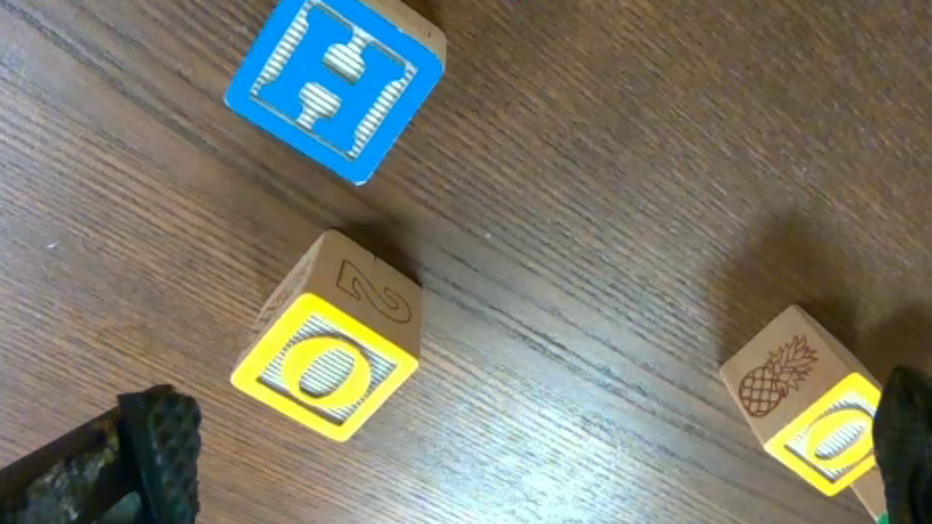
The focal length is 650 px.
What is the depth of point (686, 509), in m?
0.210
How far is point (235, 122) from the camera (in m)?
0.148
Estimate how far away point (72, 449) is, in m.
0.071
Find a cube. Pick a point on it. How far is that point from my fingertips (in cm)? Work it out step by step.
Where the fingertips would meet: pixel (510, 419), depth ≈ 9.5 cm
Cube: pixel (327, 361), depth ≈ 13.9 cm
Ahead = object depth - fingertip depth = 13.9 - 9.5 = 4.4 cm
Right of the fingertips ≈ -4.0 cm
Down from the fingertips ≈ 0.3 cm
Total distance = sqrt(ahead^2 + right^2 + down^2) = sqrt(4.4^2 + (-4.0)^2 + 0.3^2) = 6.0 cm
